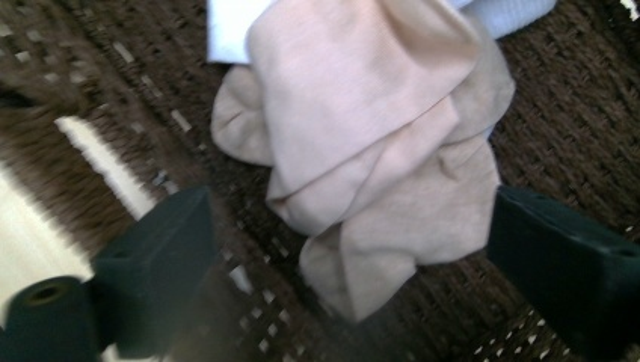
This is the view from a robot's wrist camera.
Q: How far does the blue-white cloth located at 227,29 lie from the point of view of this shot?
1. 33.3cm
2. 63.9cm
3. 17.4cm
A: 3
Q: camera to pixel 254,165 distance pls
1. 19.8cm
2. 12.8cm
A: 1
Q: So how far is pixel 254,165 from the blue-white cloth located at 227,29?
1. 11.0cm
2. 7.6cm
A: 2
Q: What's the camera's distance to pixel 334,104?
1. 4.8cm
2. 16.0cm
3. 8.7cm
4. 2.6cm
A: 2
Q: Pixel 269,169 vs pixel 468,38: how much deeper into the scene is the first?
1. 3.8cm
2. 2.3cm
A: 1
